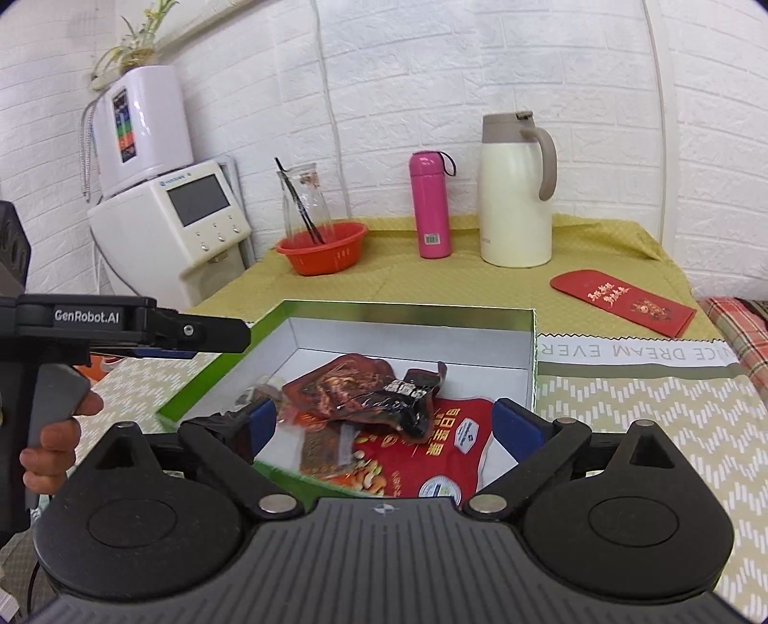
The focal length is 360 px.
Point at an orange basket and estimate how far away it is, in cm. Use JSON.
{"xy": [310, 258], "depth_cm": 64.1}
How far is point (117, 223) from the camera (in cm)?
70.6
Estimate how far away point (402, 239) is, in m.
0.74
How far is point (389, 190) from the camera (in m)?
0.71
